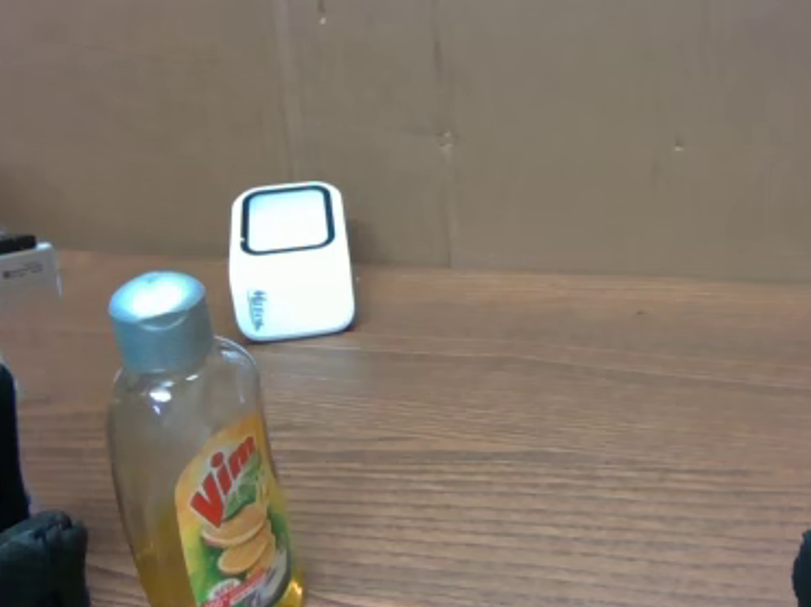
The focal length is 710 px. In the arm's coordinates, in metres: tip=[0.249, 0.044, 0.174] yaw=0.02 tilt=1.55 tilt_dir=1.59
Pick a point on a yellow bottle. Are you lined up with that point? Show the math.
Yellow bottle: pixel (200, 501)
Where the gripper would land if it went straight down: below the picture
Error right in the picture ≈ -0.098 m
Error up in the picture ≈ 0.123 m
Picture right, in the arm's axes = (cos(yaw), sin(yaw)) = (cos(0.02), sin(0.02)) = (1.000, 0.020)
Picture up, in the arm's axes = (-sin(yaw), cos(yaw)) = (-0.020, 1.000)
Move = error right × picture right + error up × picture up = -0.098 × (1.000, 0.020) + 0.123 × (-0.020, 1.000) = (-0.100, 0.121) m
Goal = tip + move = (0.249, 0.044) + (-0.100, 0.121) = (0.149, 0.165) m
Length of the move = √((-0.100)² + 0.121²) = 0.157 m
Lined up (within 0.02 m)? 0.157 ≥ 0.02, so no
